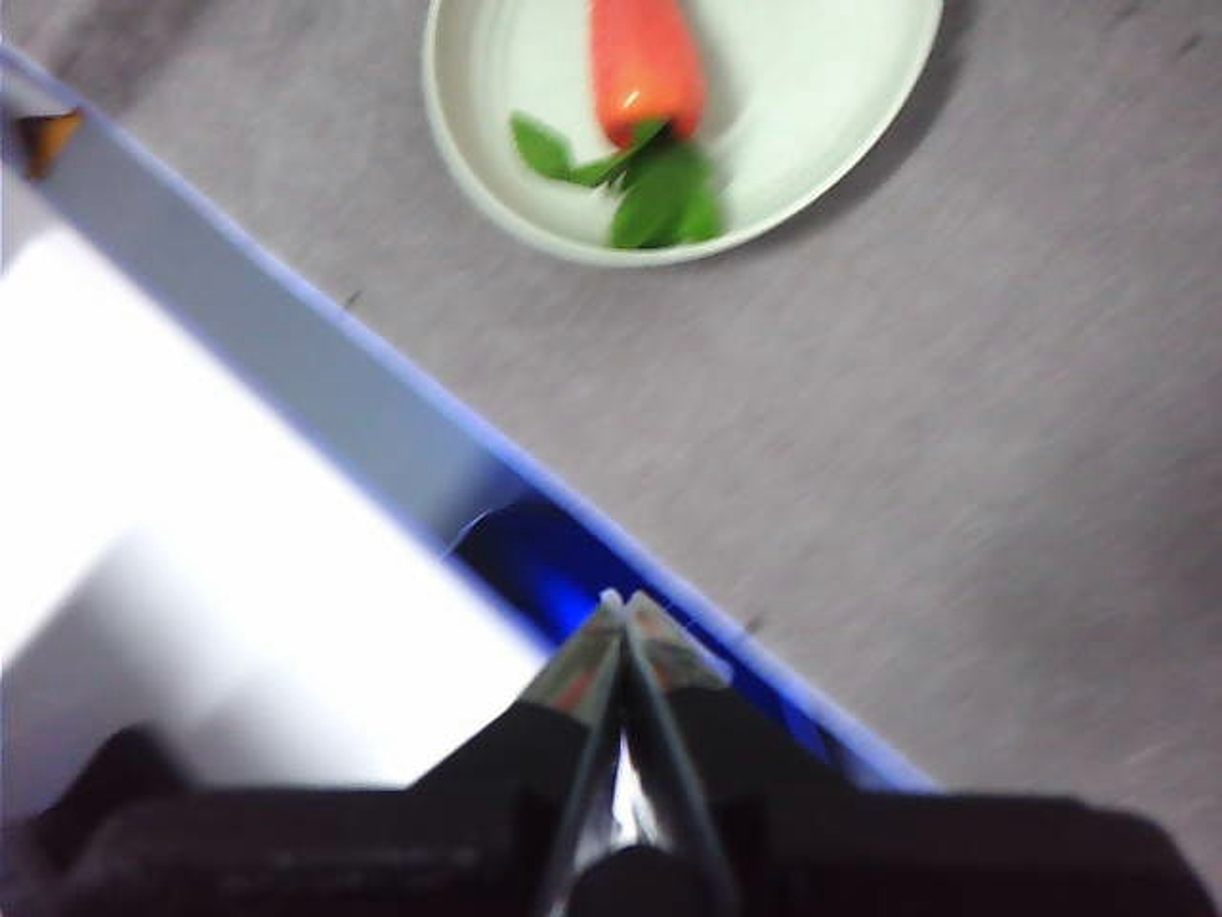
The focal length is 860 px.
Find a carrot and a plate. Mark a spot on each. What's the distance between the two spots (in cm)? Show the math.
Carrot: pixel (642, 46), depth ≈ 31.2 cm
Plate: pixel (808, 77), depth ≈ 33.4 cm
Gap across the image ≈ 6.5 cm
Depth gap = 33.4 - 31.2 = 2.2 cm
Straight-line distance = sqrt(gap across the image^2 + depth gap^2) = sqrt(6.5^2 + 2.2^2) = 6.9 cm
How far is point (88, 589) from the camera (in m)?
0.394
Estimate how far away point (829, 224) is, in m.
0.327
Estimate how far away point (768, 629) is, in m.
0.309
